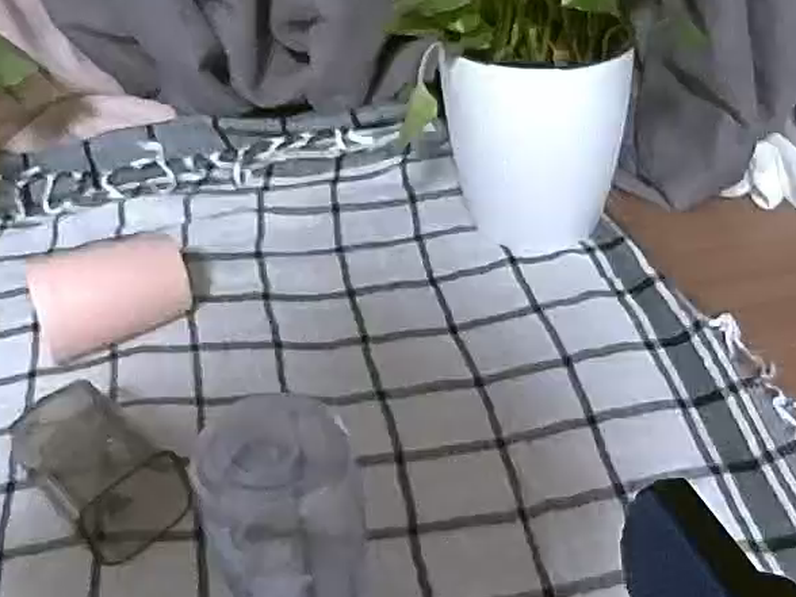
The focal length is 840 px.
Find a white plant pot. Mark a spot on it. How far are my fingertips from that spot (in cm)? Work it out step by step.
Where the fingertips would meet: at (304, 483), depth ≈ 12.9 cm
White plant pot: at (538, 140), depth ≈ 54.2 cm
Ahead = object depth − fingertip depth = 54.2 − 12.9 = 41.3 cm
Right of the fingertips ≈ 16.1 cm
Down from the fingertips ≈ -11.3 cm
Straight-line distance = √(ahead² + right² + down²) = √(41.3² + 16.1² + (-11.3)²) = 45.7 cm
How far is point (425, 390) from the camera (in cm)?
50.8
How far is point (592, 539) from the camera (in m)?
0.40
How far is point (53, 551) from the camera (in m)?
0.44
